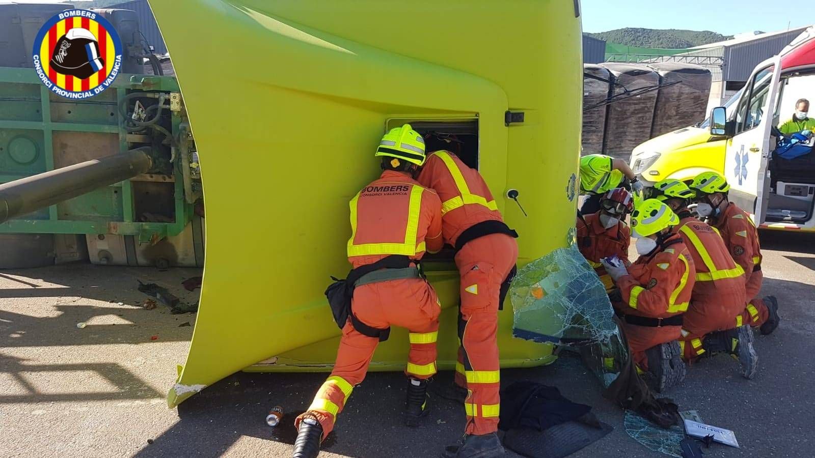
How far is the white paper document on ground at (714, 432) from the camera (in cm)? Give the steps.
Edge pixels: (684, 426), (737, 440)
True span ≈ 30.1 cm
Span in pixels = √((737 - 684)² + (440 - 426)²) = 55 px
Focal length ≈ 550 px
Distance = focal length · true span / span in pixels = 550 · 30.1 / 55 = 301.0 cm
